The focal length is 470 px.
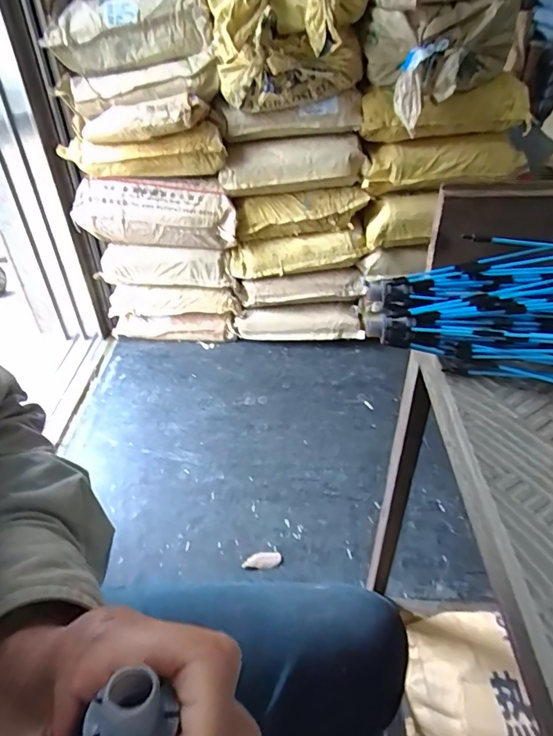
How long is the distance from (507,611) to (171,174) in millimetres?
1245

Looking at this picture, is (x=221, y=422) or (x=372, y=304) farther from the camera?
(x=372, y=304)

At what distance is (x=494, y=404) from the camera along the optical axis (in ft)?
1.13

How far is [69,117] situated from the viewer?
1164 mm

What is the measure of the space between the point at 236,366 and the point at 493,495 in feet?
4.08

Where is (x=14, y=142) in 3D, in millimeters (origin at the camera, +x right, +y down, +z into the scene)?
(-684, -590, 1186)

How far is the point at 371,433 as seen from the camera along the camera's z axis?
132.6 cm

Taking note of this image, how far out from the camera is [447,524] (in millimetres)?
1116

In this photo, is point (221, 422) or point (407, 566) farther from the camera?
point (221, 422)

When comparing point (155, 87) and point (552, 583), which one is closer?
point (552, 583)

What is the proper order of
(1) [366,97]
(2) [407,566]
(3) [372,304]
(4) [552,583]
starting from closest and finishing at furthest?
(4) [552,583] → (2) [407,566] → (1) [366,97] → (3) [372,304]

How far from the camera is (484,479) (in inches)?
11.70

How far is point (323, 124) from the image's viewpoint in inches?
45.90

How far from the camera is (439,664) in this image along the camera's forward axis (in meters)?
0.75

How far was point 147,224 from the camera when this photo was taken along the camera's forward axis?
1321 mm

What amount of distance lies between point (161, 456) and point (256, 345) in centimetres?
51.4

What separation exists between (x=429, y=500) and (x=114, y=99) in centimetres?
124.1

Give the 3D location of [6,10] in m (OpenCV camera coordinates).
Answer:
(-0.603, -0.799, 0.998)

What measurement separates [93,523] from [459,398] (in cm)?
25.9

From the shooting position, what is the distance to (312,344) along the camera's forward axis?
5.165ft

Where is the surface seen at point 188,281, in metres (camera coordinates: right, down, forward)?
(-0.272, -0.268, 1.436)

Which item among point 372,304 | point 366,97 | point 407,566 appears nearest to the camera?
point 407,566

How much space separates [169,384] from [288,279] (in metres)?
0.49
